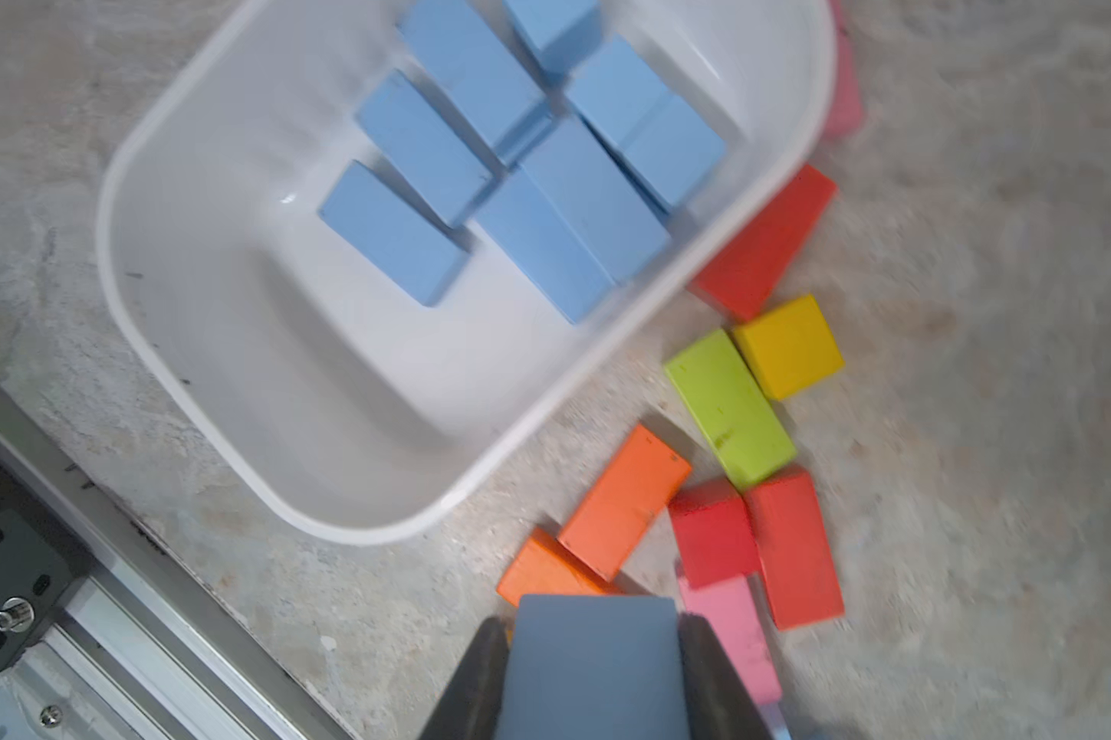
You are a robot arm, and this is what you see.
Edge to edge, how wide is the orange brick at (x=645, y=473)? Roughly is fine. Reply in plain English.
Approximately 29 mm.
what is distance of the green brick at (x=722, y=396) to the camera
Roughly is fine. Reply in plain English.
Around 219 mm.
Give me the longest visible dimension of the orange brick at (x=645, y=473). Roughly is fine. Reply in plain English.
Roughly 60 mm at its longest.
